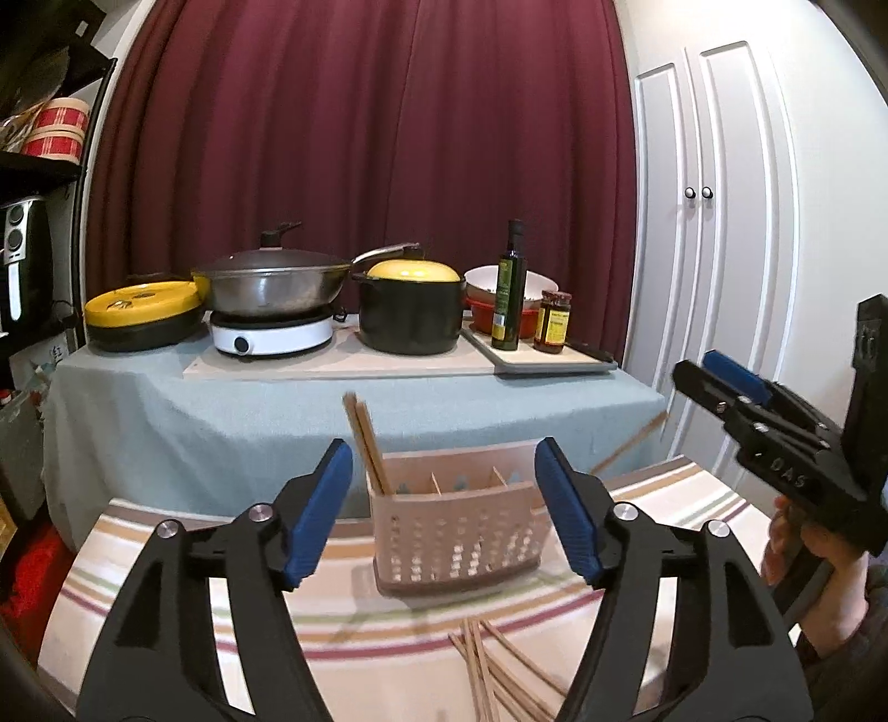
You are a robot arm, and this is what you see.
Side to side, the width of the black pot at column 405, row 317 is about 14.1 centimetres.
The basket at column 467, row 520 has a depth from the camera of 26.6 centimetres.
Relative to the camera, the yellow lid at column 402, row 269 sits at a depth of 61.6 centimetres.
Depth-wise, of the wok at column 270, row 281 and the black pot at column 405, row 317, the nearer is the wok.
